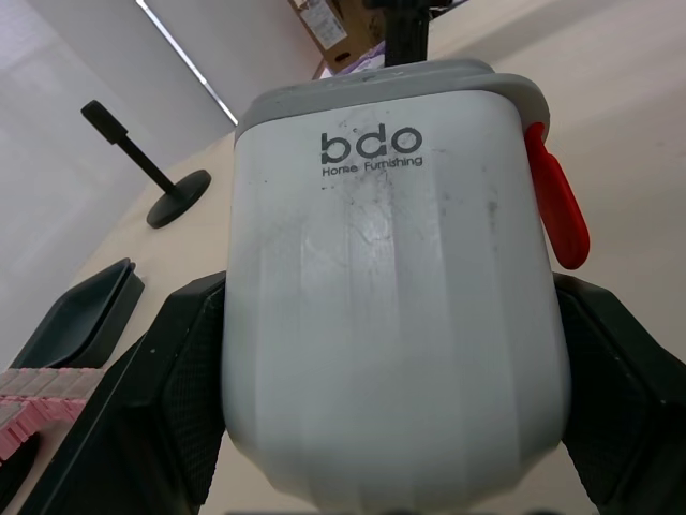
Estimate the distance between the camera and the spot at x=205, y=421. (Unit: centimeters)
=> Roughly 7.1 cm from the viewpoint.
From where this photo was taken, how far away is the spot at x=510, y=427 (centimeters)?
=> Close to 6.2 cm.
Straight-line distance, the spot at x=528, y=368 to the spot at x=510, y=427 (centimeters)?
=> Roughly 0.9 cm.
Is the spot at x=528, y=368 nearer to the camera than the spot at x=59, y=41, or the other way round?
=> The spot at x=528, y=368, by the look of it.
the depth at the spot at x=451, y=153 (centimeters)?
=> Depth: 7.5 cm.
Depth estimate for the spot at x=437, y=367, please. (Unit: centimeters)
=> Somewhere near 6.4 cm.
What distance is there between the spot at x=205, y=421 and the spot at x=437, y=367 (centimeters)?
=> Around 4.0 cm, point to point.
